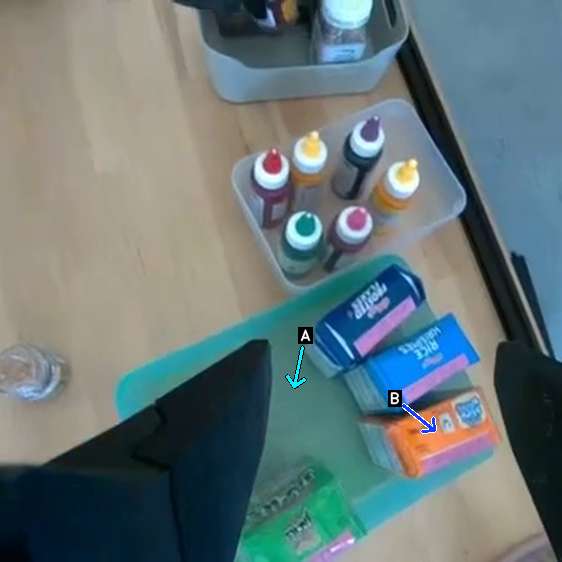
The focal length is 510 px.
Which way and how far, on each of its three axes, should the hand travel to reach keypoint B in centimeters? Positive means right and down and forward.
5.2, 15.9, 18.7
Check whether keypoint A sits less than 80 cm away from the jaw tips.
yep
